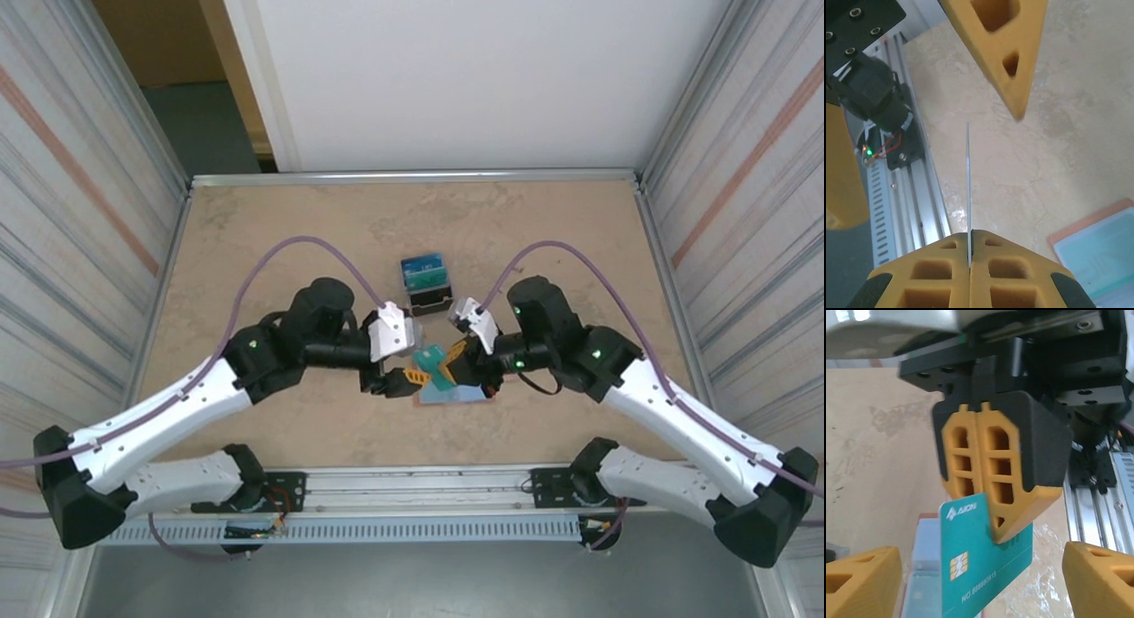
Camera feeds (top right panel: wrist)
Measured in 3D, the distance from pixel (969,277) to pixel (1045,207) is 27.1 cm.
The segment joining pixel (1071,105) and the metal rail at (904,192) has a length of 28.9 cm.
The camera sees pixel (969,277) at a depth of 6.2 cm.
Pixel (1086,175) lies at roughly 31.9 cm from the camera.
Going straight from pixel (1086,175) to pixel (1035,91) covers 15.9 cm.
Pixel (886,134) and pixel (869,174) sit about 8.0 cm from each other.
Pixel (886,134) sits 46.8 cm from the camera.
